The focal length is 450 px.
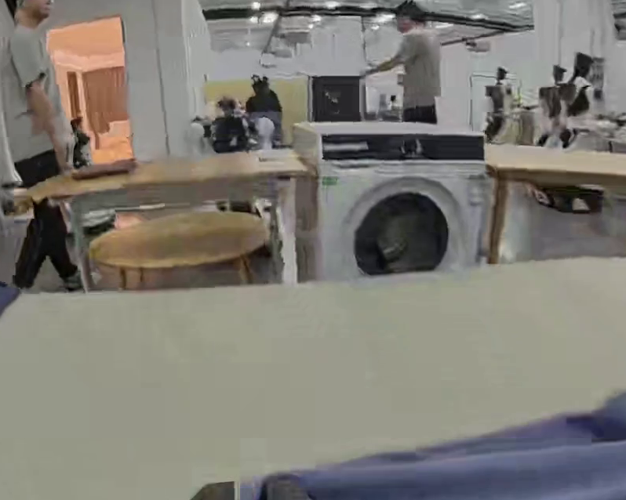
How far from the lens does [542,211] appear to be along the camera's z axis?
13.649 feet

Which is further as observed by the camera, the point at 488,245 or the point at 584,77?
the point at 584,77

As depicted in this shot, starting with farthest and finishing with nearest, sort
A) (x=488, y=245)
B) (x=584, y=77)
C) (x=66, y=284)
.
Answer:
(x=584, y=77), (x=66, y=284), (x=488, y=245)

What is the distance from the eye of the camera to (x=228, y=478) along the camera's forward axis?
414 millimetres

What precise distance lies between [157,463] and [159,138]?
5.944 meters

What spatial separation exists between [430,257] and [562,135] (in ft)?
11.408

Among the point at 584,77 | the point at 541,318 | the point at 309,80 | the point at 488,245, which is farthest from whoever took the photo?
the point at 309,80

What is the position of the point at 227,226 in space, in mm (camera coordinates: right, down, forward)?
(-360, -104, 1878)

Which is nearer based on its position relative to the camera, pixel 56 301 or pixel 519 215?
pixel 56 301

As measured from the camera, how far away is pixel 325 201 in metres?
1.394

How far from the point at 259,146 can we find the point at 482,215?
1553 mm

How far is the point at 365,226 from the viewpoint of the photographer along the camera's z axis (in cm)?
147.1

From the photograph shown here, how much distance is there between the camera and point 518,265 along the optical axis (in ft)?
3.418

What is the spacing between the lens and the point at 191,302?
846 mm

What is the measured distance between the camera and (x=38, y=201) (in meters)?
1.209

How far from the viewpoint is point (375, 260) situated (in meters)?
1.525

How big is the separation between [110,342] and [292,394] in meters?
0.326

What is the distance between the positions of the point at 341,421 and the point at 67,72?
21.554 ft

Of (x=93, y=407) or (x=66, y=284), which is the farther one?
(x=66, y=284)

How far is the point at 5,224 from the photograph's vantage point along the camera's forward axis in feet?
11.695

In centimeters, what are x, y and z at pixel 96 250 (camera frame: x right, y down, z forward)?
(-84.7, -0.9, 161.4)

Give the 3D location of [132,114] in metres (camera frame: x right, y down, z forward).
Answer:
(-2.400, -1.896, 5.589)

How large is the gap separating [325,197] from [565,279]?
73.7cm
